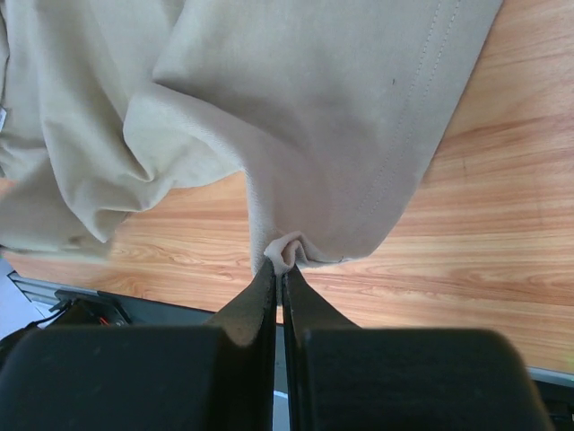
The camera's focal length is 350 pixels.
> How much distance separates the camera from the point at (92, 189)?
I'd estimate 29.4 cm.
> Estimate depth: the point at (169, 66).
Its depth is about 20.7 cm.
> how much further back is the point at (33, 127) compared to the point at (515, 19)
Just about 20.7 cm.
